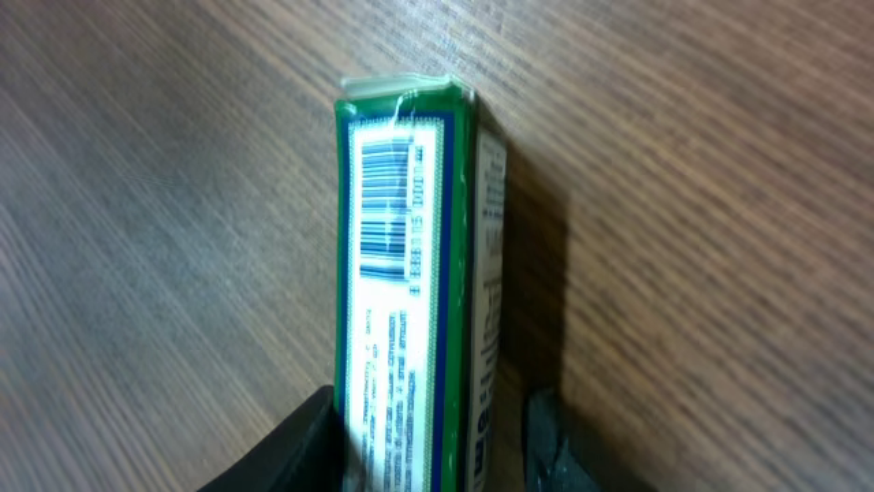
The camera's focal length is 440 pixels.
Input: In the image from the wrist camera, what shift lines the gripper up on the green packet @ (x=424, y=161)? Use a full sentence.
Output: Getting the TCP in line with the green packet @ (x=424, y=161) takes 0.1 cm left and 5.3 cm up.
